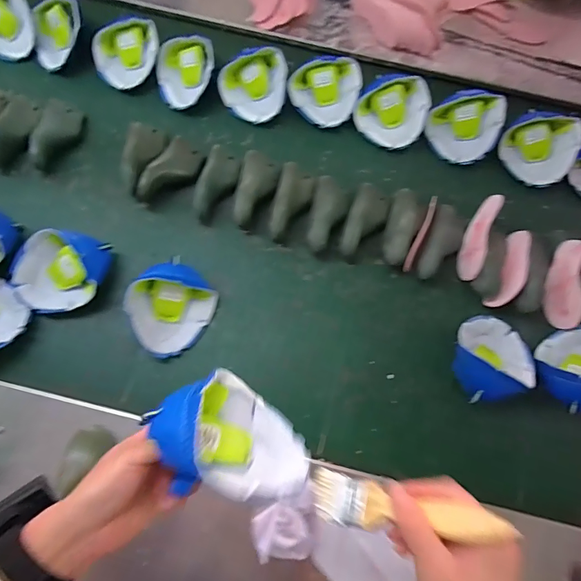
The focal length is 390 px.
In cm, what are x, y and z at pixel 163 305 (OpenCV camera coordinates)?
(-19.9, 2.3, 61.2)

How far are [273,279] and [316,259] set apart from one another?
88 mm

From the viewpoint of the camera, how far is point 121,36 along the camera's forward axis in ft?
2.515

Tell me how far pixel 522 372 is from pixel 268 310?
417 mm

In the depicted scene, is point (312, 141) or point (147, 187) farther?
point (312, 141)

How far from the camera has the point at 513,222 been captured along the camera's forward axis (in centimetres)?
73.7

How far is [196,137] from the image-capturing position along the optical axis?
0.740 m

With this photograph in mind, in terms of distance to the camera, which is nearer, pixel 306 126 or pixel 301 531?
pixel 301 531

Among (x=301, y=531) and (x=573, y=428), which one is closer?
(x=301, y=531)

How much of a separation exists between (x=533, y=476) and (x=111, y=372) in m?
0.664

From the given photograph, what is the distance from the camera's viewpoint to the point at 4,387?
0.569 m

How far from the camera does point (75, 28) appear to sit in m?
0.755

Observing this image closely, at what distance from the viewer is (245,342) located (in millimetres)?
639

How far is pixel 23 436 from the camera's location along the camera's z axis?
0.558 metres

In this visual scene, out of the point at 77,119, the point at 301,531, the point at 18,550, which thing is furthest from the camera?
the point at 77,119

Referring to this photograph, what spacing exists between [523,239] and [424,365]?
0.282 m

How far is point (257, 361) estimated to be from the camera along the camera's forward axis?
0.633 metres

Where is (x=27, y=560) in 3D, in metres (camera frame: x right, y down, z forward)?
(-0.198, 0.204, 0.294)

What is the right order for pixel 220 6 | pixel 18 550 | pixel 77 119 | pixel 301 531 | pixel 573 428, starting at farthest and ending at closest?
pixel 220 6
pixel 77 119
pixel 573 428
pixel 301 531
pixel 18 550

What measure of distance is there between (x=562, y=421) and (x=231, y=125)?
0.770 meters

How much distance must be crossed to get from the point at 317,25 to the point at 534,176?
534 mm

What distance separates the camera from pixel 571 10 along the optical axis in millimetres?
832

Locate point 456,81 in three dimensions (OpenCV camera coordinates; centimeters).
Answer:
(34.5, -43.4, 80.8)
